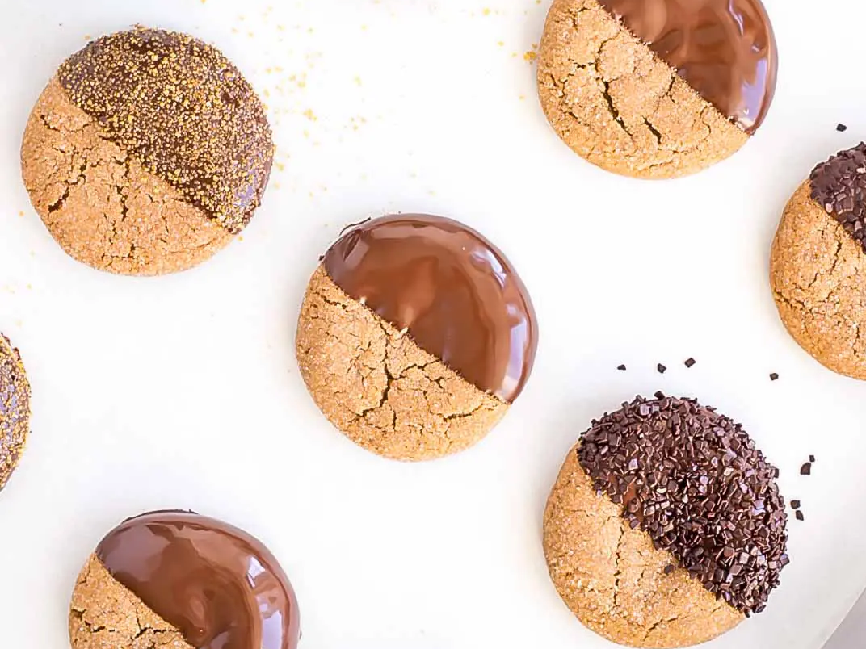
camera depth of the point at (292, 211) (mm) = 443
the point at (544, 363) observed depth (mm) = 444
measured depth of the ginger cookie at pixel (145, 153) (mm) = 427
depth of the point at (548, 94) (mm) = 439
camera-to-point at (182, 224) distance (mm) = 428
